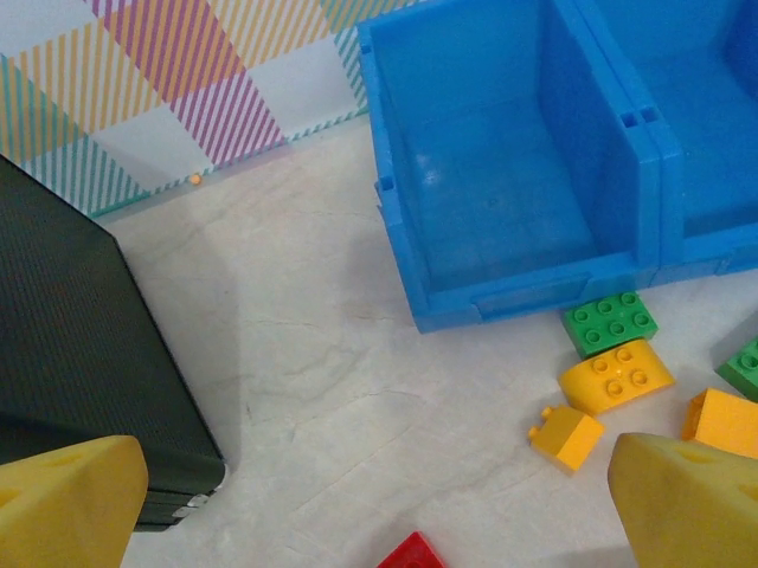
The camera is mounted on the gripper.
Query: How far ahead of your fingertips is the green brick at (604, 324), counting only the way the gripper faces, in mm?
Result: Roughly 194mm.
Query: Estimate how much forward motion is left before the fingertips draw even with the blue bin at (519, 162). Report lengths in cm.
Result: Roughly 33.7cm.
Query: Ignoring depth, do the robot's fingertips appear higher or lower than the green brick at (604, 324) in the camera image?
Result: Lower.
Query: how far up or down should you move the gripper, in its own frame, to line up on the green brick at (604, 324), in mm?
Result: 85mm down.
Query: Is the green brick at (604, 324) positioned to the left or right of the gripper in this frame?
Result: Right.
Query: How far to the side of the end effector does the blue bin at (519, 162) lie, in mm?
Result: 127mm right.
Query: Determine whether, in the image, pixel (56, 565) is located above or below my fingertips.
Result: Below.
